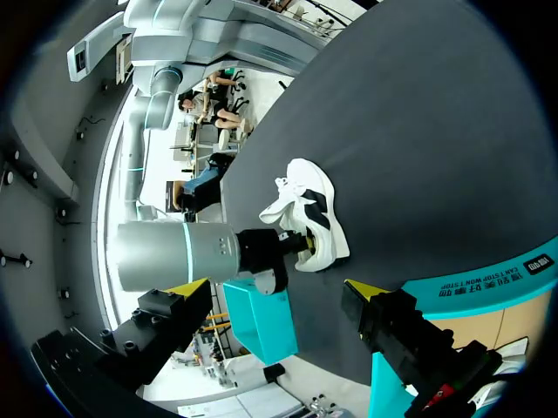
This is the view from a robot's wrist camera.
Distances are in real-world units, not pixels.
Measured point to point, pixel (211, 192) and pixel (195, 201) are 1 foot apart.
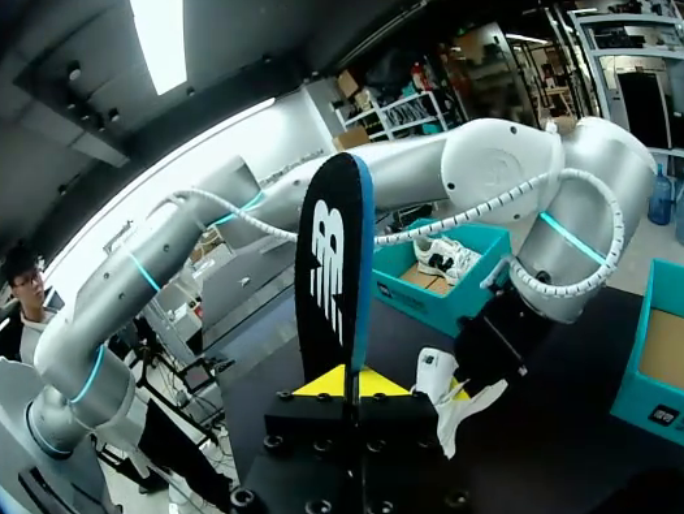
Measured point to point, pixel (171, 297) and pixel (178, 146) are 8 feet apart.
